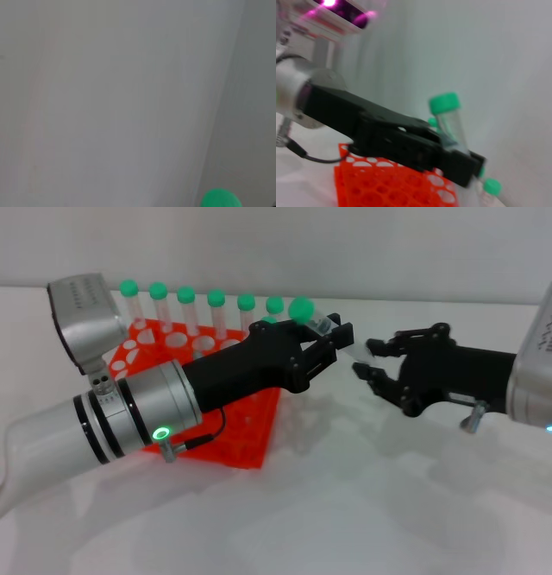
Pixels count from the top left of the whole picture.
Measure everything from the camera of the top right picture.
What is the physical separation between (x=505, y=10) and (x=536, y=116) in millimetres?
215

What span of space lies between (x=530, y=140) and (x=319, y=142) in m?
0.406

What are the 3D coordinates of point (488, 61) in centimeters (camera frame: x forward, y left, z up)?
(54.5, -14.8, 9.0)

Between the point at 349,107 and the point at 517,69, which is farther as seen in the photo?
the point at 517,69

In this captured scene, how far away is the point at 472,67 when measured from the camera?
1.912ft

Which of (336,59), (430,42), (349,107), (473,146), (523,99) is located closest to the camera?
(349,107)

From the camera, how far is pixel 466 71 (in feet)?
1.968

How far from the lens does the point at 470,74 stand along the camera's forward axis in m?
0.588

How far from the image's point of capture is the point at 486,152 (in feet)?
1.790

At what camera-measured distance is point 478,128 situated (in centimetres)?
56.4

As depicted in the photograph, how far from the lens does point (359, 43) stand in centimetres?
109.8

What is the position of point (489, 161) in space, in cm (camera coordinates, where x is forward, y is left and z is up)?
(53.7, -14.9, -11.8)

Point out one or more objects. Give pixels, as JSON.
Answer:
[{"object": "tube", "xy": [449, 122]}, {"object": "rack", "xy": [386, 186]}]

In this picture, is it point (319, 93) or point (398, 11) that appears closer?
point (319, 93)

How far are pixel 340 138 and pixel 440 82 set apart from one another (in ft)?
0.932

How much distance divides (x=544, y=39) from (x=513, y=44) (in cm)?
6.0

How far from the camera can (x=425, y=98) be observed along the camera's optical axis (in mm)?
732

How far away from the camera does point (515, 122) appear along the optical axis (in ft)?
1.598
